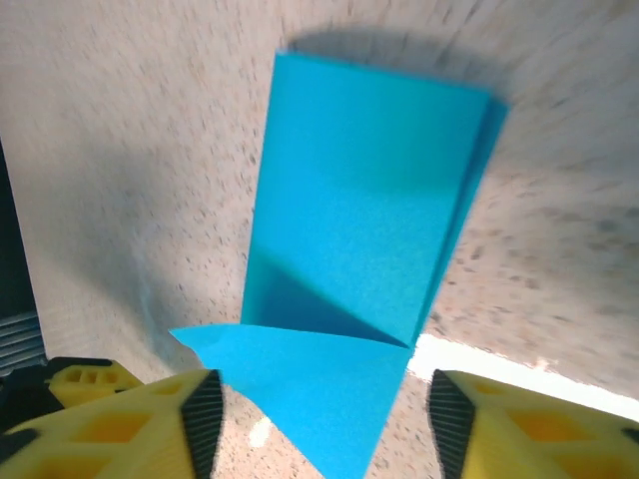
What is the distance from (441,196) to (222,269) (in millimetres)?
144

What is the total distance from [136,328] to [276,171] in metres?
0.246

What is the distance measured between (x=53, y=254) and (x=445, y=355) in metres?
0.538

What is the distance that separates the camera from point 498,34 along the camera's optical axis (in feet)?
0.352

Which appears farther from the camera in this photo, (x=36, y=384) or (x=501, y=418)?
(x=36, y=384)

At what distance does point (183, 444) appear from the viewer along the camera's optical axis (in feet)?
0.240

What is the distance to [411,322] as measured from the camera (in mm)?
144

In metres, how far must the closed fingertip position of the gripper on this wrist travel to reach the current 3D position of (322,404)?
0.106

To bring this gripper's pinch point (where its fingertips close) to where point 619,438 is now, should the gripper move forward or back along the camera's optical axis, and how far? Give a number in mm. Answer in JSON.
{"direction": "back", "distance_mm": 34}

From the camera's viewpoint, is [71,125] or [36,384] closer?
[36,384]

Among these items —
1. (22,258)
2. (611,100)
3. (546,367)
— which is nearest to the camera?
(611,100)

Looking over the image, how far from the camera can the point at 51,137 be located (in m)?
0.413

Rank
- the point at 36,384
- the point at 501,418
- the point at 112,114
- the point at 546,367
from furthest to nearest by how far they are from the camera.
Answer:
the point at 112,114 → the point at 36,384 → the point at 546,367 → the point at 501,418

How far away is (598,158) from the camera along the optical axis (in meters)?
0.097

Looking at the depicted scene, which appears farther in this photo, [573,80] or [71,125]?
[71,125]

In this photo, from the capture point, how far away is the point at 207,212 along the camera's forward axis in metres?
0.227

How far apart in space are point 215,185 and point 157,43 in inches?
3.77

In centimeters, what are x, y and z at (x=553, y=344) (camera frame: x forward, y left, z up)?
(11.3, -6.8, -3.0)

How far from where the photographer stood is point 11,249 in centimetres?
66.8

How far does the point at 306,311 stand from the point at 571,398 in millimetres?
108

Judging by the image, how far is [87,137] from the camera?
33.8 cm

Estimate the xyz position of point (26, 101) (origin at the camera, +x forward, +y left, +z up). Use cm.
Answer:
(45.4, 34.6, 16.7)

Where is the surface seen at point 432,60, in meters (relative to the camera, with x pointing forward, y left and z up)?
(0.121, -0.035, 0.057)

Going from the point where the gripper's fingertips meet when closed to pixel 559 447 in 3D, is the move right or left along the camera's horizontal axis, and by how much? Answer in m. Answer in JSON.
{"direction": "right", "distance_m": 0.034}

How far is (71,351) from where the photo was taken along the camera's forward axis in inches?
21.24

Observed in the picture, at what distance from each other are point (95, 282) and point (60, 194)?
0.114 meters

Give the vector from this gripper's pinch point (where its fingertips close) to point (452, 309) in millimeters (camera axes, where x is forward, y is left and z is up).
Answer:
(40, -43, 12)
